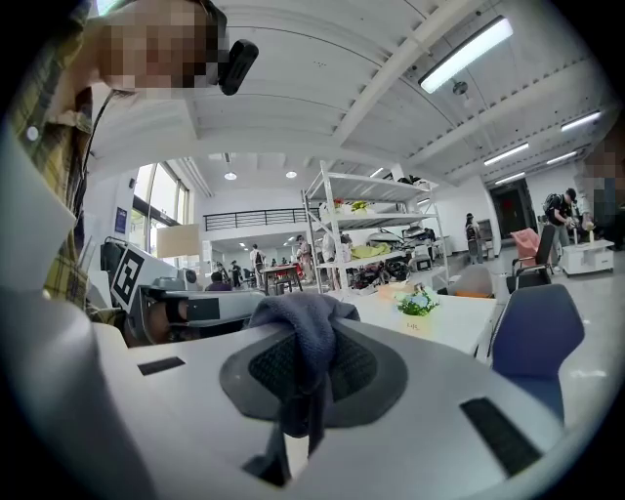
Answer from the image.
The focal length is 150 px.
| camera-to-spot at (444, 315) distance | 0.50 m |
| the spot at (343, 270) camera range | 1.22 m |
| the spot at (391, 199) → the spot at (182, 251) length | 4.35 m |
